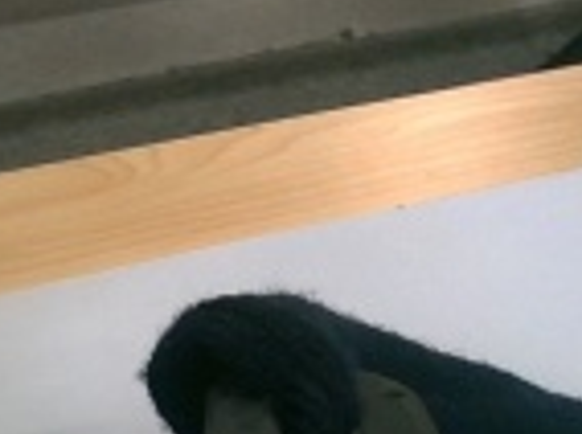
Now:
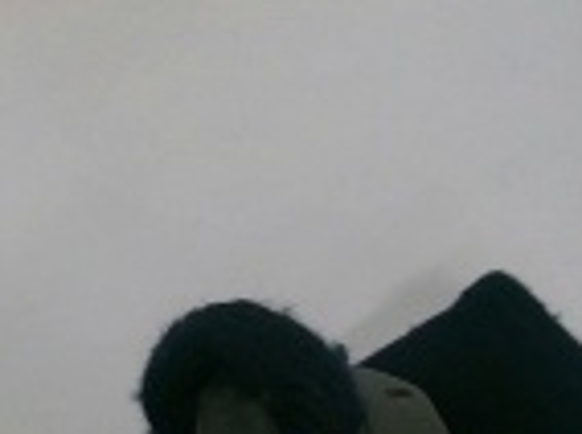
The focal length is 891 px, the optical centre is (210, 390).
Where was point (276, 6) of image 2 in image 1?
out of view
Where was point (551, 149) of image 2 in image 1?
out of view
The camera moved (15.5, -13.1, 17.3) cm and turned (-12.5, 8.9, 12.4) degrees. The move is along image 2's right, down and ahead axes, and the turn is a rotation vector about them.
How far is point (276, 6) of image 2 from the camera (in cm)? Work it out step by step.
Same point in image 1: out of view, so can't triangulate
Depth ≈ 24.8 cm
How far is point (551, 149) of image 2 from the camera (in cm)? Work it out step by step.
Same point in image 1: out of view, so can't triangulate
Depth ≈ 23.2 cm
